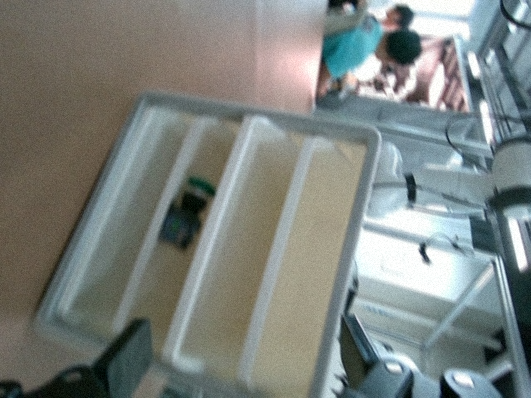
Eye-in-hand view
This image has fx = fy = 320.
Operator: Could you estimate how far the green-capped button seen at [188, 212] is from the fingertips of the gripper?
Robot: 21.0 cm
